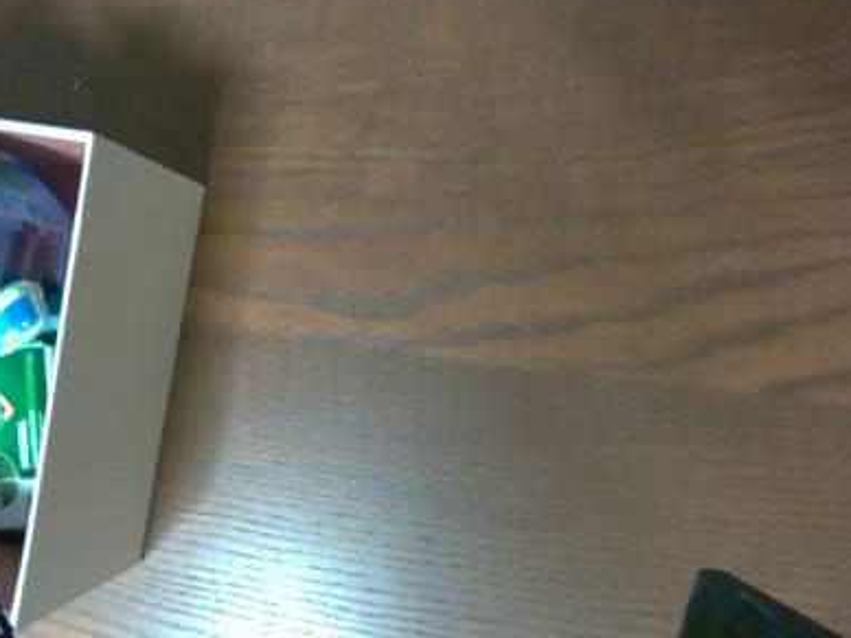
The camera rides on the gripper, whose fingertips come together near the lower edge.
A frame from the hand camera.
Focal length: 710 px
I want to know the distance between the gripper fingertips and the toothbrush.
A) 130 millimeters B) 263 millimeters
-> B
